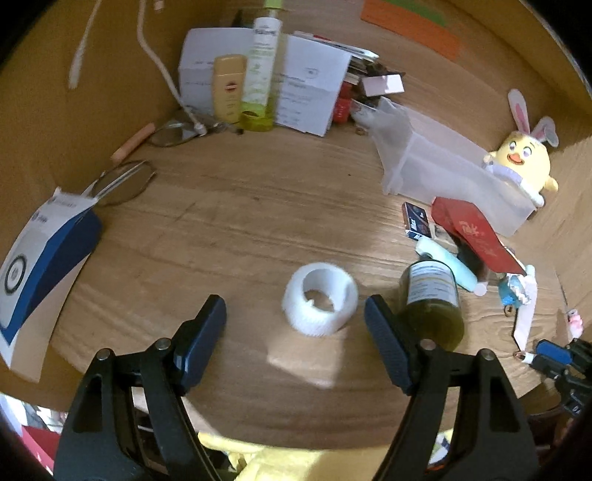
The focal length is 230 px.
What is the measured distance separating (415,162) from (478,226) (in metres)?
0.092

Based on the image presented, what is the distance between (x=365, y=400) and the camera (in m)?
0.097

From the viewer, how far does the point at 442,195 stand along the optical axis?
22.2cm

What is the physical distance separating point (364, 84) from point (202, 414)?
0.433m

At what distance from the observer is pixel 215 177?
201mm

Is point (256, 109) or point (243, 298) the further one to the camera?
point (256, 109)

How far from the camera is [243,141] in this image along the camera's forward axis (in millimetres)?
256

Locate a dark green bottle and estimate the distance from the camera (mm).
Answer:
[433, 303], 93 mm

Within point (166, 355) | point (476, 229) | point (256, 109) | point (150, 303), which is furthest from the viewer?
point (256, 109)

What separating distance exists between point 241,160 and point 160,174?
87 millimetres

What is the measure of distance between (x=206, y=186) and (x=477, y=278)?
0.266 meters

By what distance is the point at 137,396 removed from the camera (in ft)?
0.247

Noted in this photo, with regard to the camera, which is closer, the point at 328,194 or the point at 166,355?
the point at 166,355

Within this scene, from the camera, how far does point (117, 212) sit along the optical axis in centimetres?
15.1

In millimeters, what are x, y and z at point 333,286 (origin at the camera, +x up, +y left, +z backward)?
(-28, -22, -129)

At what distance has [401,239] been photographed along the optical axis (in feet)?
0.624

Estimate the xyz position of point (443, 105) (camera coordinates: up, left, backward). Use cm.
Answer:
(28.5, -31.7, -34.6)

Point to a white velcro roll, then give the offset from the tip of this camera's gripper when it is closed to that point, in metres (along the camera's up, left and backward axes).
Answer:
(320, 300), offset (-0.003, -0.016, -0.005)

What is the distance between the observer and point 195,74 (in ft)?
0.779
